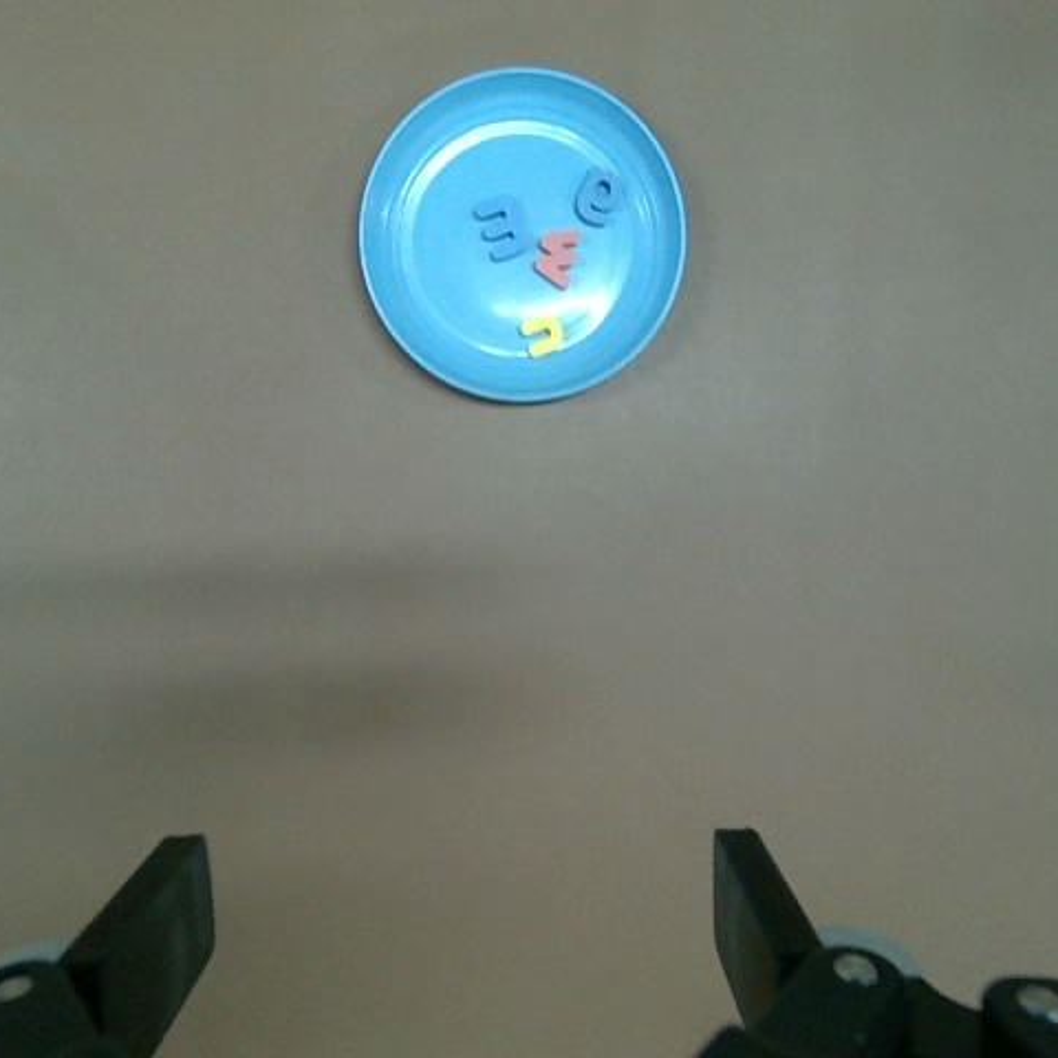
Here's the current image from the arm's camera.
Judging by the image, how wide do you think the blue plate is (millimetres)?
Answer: Roughly 196 mm.
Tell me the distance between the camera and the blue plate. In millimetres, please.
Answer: Roughly 531 mm.
